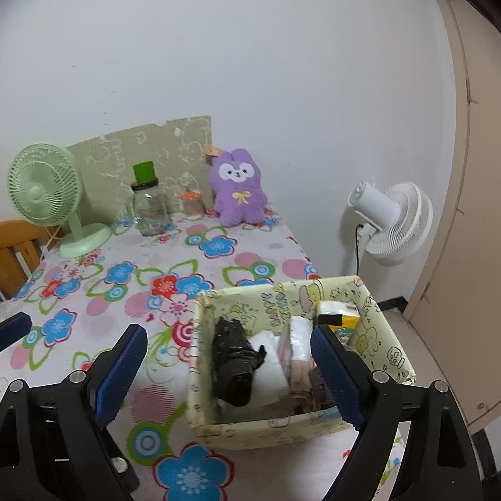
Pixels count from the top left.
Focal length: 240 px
Which way should the white floor fan be pushed to move it toward the nearest side edge of the photo, right or left?
A. right
B. left
Answer: A.
If the hand sits mid-frame, which side of it, left or right, has less room to spare because of the white floor fan?
A. left
B. right
Answer: B.
